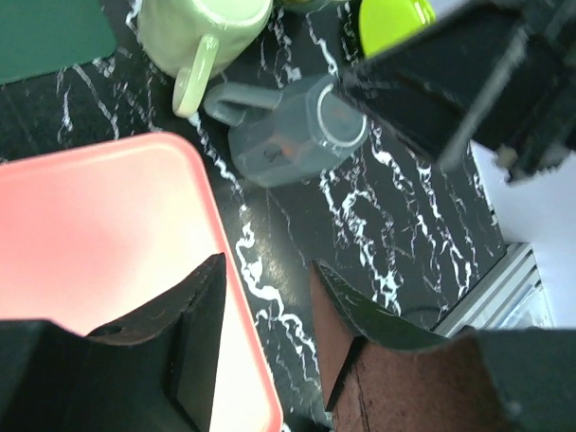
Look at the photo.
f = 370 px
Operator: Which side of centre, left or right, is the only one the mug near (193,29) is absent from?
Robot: right
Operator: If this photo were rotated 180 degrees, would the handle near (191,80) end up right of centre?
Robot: yes
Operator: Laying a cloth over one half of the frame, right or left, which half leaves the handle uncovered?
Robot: right
